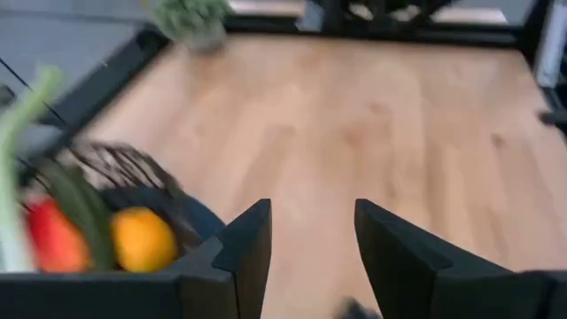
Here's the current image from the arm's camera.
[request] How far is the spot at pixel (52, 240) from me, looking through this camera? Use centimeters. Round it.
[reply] 27
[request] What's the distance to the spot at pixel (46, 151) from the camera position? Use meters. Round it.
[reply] 0.43
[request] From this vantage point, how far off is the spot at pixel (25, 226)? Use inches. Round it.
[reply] 11
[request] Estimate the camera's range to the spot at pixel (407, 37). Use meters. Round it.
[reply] 0.58
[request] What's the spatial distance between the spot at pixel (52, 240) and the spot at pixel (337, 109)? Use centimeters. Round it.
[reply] 40
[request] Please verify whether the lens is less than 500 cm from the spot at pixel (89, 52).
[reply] yes
